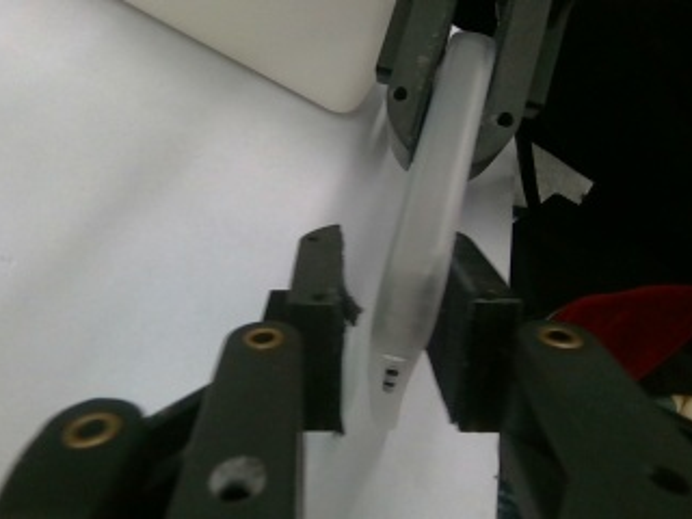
Taking 600 millimeters as the threshold, is the spot at [360, 94] beyond it from the camera?
a. No
b. Yes
a.
Tell me the distance from the viewpoint to the spot at [1, 398].
a. 595 millimeters
b. 169 millimeters
c. 317 millimeters
d. 90 millimeters
b.
Depth estimate for the spot at [55, 273], please.
a. 60 millimeters
b. 33 millimeters
c. 198 millimeters
d. 109 millimeters
c.
How far back is the spot at [57, 126] relative to the spot at [81, 277], as seen by the camera?
a. 6 millimeters
b. 19 millimeters
c. 33 millimeters
d. 11 millimeters
c.
Please tell me the depth of the spot at [398, 364] as seen from the camera.
a. 45 millimeters
b. 96 millimeters
b.
How far is it from the spot at [360, 94] over to the spot at [398, 364]?
a. 154 millimeters
b. 247 millimeters
c. 96 millimeters
b.
